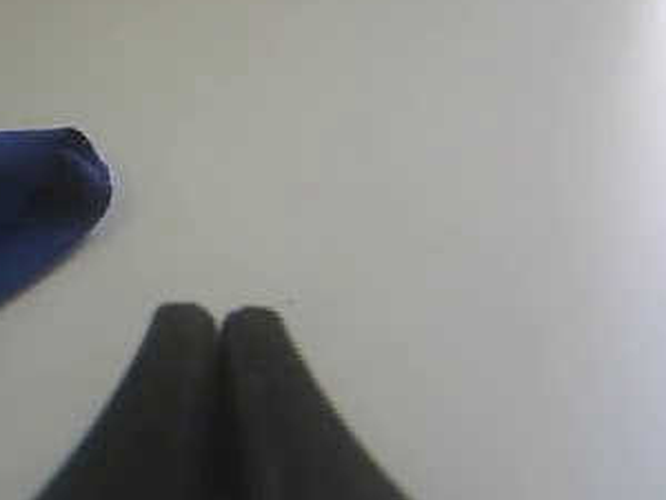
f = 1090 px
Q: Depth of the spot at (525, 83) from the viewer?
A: About 53.5 centimetres
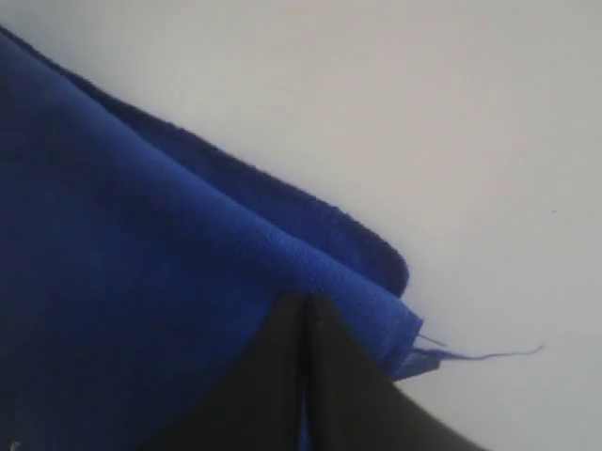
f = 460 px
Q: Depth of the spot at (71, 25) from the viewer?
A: About 19.6 centimetres
